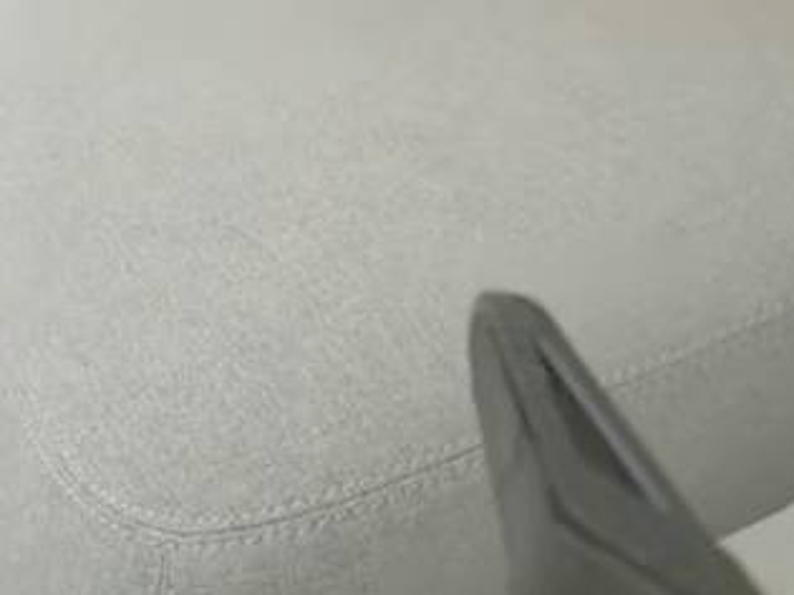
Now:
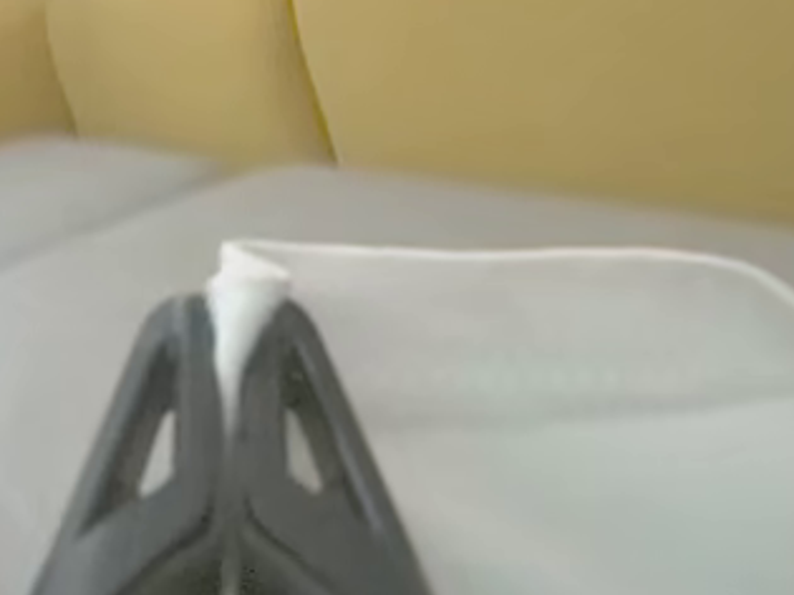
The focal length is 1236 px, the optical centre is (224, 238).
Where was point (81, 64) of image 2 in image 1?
out of view
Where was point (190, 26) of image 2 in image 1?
out of view
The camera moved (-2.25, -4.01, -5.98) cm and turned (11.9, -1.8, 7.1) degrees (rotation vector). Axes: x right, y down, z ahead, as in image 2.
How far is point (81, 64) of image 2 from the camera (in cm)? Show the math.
Same point in image 1: out of view, so can't triangulate
Estimated depth ~ 243.1 cm
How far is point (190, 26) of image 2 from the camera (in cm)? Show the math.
Same point in image 1: out of view, so can't triangulate
Estimated depth ~ 181.7 cm
